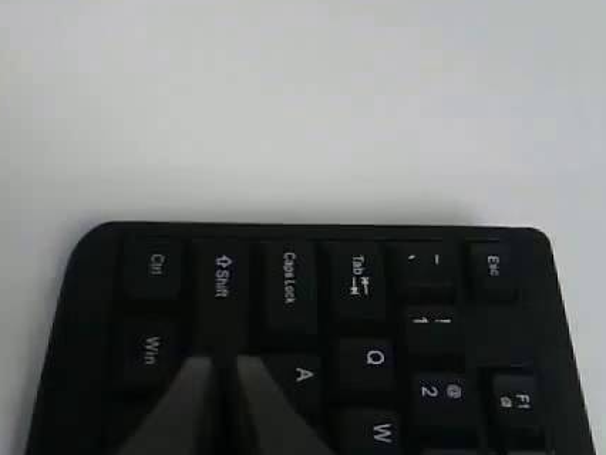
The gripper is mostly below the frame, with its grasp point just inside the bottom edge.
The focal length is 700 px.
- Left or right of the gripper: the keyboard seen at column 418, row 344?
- Right
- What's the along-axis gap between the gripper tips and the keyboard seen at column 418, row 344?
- Roughly 6.5 cm
